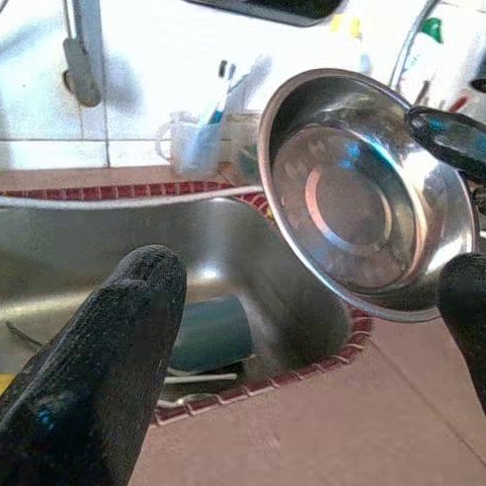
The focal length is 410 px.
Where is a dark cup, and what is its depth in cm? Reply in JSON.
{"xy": [206, 333], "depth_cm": 44.2}
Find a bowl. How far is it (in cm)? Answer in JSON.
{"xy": [360, 192], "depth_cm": 24.3}
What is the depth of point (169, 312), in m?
0.09
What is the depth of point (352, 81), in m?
0.23
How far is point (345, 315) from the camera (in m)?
0.38
